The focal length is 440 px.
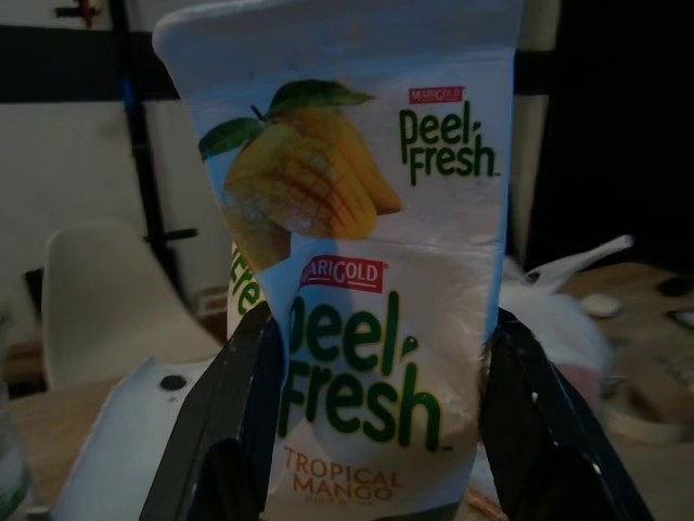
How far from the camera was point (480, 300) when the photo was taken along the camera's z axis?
0.291 feet

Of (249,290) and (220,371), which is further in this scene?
(249,290)

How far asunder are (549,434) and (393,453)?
3.7 cm

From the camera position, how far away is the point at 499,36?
0.076m

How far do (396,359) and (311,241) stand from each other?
31mm

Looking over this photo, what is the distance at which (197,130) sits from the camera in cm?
8.8

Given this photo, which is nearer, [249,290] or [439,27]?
[439,27]

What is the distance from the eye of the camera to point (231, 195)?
0.090 meters

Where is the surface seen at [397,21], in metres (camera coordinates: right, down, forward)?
(0.008, -0.042, 0.078)

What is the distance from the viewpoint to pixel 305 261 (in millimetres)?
97

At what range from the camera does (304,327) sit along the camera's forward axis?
10.0 centimetres

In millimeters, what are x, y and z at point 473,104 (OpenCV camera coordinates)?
(22, -28, 81)

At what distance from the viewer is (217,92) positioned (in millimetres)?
86

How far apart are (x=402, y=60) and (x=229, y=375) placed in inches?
2.55

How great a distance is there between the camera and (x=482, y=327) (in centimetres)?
8.9

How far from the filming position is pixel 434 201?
8.8 centimetres

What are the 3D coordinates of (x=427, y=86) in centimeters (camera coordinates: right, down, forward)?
(1.4, -3.2, 8.2)
